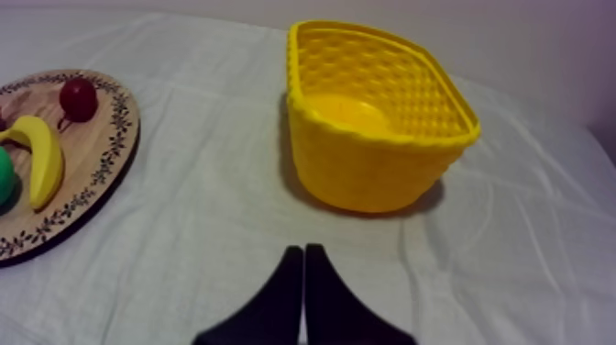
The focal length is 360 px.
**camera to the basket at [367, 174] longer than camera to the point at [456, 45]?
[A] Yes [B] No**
B

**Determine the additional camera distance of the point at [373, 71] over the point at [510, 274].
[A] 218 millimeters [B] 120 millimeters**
B

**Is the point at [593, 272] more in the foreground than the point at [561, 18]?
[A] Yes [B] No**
A

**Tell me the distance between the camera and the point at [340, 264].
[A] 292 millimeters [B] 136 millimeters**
A

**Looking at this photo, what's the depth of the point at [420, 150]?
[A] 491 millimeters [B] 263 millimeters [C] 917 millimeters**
B

